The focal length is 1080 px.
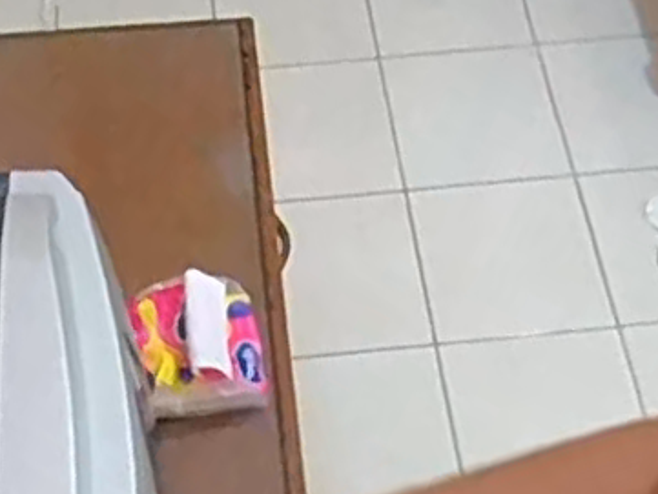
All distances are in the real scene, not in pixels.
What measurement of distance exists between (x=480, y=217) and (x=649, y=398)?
1.279 feet

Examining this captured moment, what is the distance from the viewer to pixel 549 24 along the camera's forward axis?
6.758ft

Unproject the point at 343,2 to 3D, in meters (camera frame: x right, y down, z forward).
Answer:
(0.025, -0.449, 2.014)

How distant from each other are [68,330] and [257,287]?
1.328 ft

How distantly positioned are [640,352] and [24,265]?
1321 mm

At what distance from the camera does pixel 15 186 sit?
1.984ft

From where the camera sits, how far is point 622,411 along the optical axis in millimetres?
1697

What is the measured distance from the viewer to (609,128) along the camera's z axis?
1876mm

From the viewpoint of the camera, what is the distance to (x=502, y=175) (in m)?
1.838

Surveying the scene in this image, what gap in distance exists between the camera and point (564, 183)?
6.051 feet

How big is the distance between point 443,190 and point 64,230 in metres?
1.259

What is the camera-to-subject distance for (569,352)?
1708mm

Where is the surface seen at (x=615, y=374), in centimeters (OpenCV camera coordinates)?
(44.5, 20.0, 170.0)

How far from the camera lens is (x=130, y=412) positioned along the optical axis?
0.556 metres

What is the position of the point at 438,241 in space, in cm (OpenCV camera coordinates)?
(17.6, -0.8, 175.7)

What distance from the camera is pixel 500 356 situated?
171.4 centimetres
